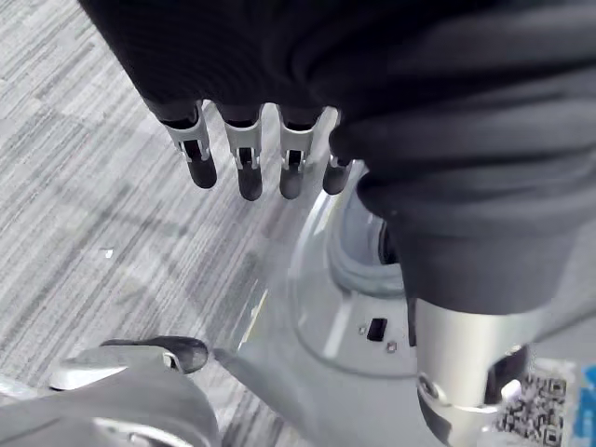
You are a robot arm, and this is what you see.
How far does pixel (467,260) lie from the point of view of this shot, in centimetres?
Somewhere near 6.1 centimetres.
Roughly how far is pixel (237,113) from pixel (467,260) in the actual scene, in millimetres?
Around 106 millimetres, point to point.
